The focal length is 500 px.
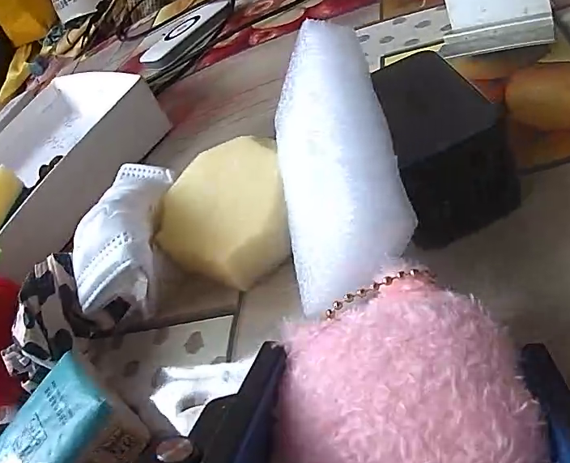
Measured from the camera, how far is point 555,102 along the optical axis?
0.173 metres

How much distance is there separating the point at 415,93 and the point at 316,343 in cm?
9.6

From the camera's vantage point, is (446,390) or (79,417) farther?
(79,417)

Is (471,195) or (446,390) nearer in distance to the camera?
(446,390)

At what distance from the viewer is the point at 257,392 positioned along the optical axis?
0.322ft

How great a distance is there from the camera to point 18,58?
3.122 feet

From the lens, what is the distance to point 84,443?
5.58 inches

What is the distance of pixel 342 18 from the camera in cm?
32.5

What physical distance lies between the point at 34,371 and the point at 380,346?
164mm

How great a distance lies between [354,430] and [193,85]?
12.89 inches

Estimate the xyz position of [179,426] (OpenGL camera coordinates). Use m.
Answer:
(-0.039, -0.066, -0.161)

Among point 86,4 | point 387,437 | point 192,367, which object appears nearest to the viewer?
point 387,437

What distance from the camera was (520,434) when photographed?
0.076 metres

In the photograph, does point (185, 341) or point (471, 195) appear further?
point (185, 341)

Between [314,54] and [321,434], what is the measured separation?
0.113 metres

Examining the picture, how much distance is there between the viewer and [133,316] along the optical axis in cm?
21.3

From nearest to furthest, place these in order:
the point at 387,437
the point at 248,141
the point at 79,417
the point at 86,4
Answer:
the point at 387,437, the point at 79,417, the point at 248,141, the point at 86,4

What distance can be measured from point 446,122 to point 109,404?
0.139 metres

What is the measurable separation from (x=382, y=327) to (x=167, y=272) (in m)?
0.137

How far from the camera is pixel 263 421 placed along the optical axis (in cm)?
9.4

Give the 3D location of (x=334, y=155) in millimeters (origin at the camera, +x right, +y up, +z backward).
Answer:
(13, 20, -129)

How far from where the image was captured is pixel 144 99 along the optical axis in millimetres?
303

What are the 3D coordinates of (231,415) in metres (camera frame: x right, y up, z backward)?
(-0.011, -0.035, -0.092)
